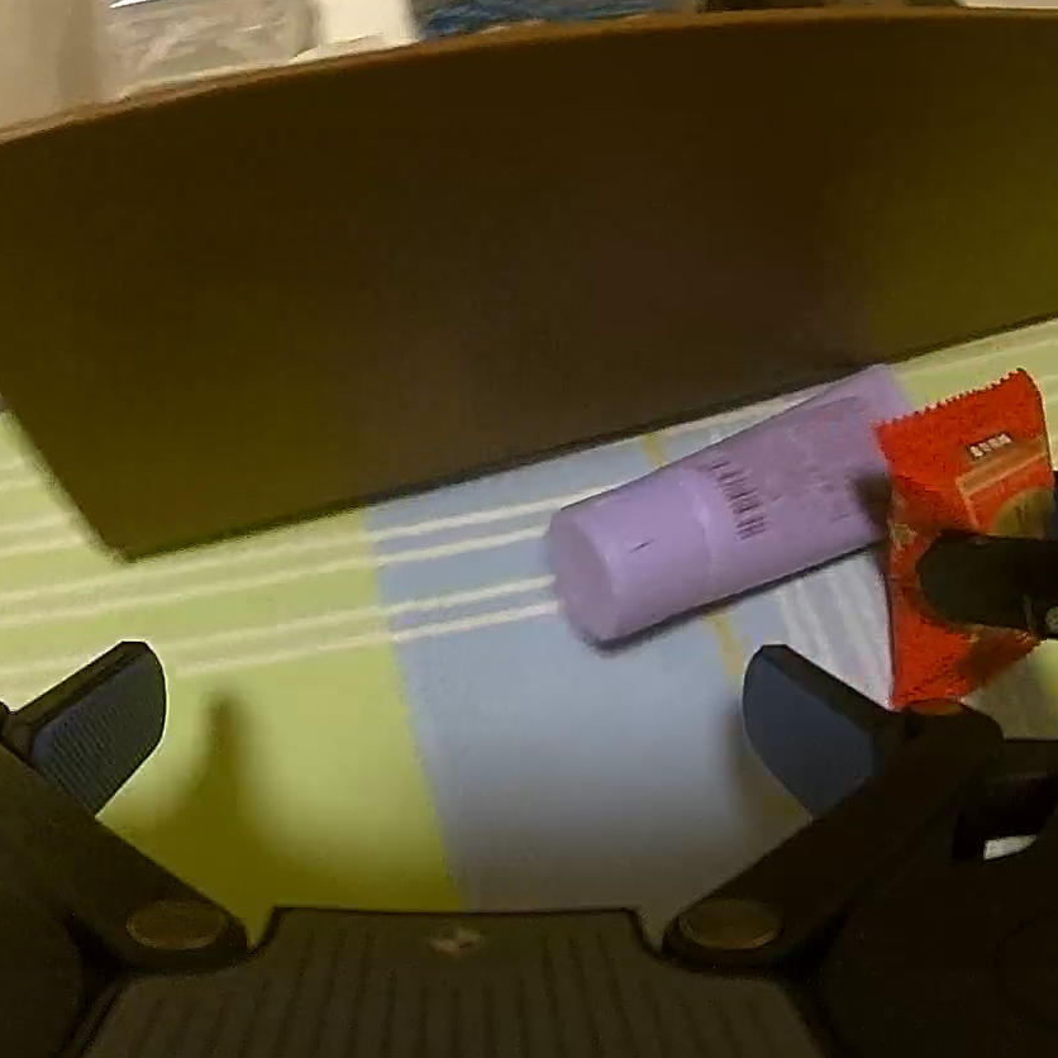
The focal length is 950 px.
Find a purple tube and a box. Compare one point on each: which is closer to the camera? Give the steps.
Purple tube: at (792, 492), depth ≈ 18.8 cm
Box: at (251, 298), depth ≈ 13.4 cm
Depths: 13.4 < 18.8
Closer: box
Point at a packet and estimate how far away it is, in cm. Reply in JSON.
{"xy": [968, 463], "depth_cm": 16.7}
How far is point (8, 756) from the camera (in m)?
0.082
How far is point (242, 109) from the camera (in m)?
0.104
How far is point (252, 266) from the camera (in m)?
0.129
